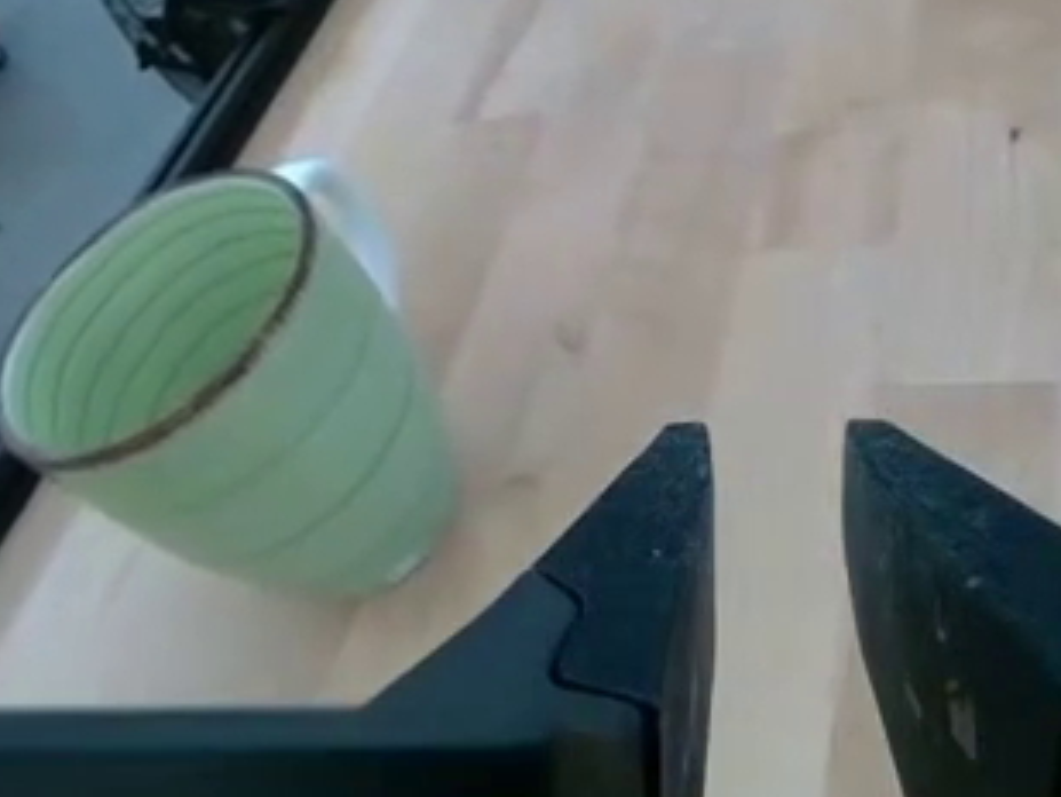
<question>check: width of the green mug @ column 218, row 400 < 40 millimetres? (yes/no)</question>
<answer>No.</answer>
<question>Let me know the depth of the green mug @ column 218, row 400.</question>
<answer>Roughly 235 millimetres.</answer>
